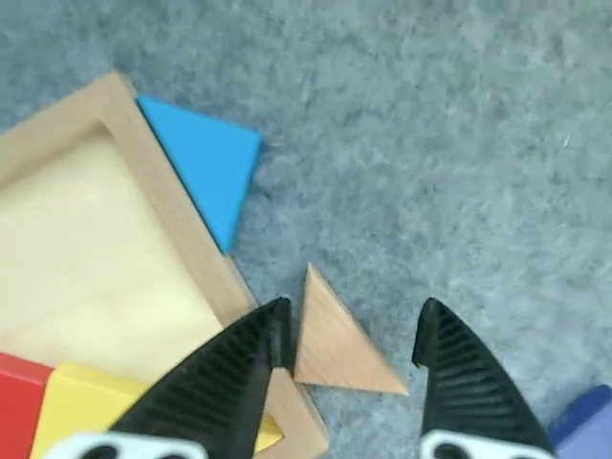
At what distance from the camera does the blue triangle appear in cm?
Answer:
11.8 cm
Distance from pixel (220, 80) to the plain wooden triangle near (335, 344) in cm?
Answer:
8.3 cm
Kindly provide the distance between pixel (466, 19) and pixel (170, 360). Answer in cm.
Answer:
13.4 cm
